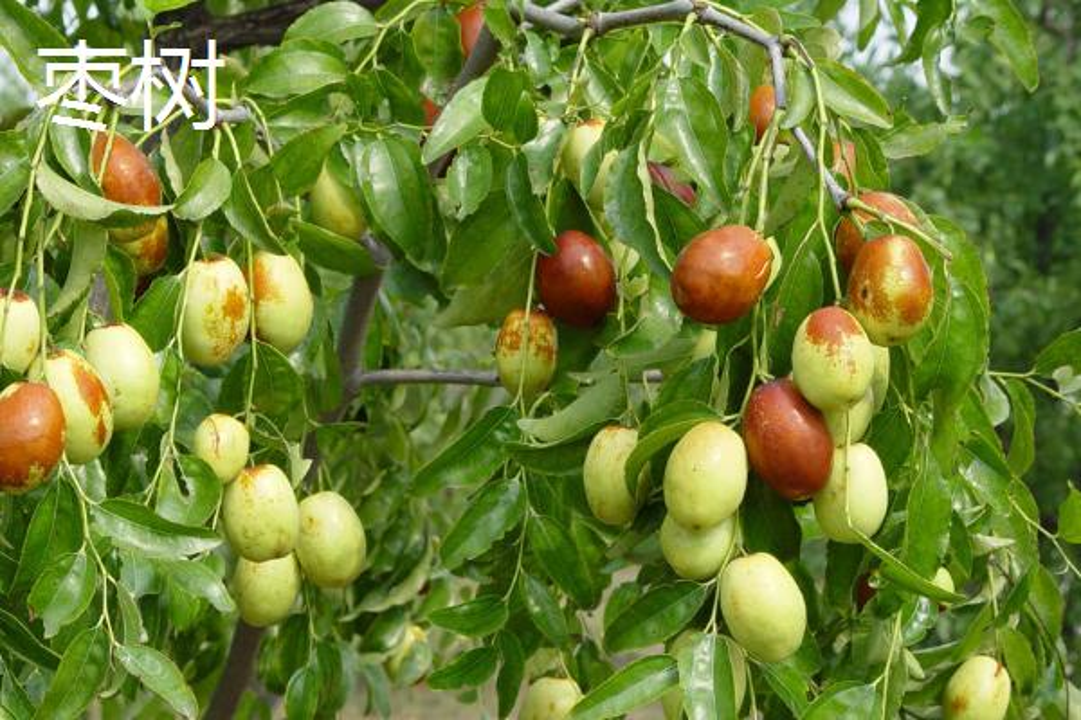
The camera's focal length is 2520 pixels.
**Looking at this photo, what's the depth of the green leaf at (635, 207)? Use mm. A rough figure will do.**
782

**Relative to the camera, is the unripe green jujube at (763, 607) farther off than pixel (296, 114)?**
No.

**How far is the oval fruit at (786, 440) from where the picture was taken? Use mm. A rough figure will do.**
709

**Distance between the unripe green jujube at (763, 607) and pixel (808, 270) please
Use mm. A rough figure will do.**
98

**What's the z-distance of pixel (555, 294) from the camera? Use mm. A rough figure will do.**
857

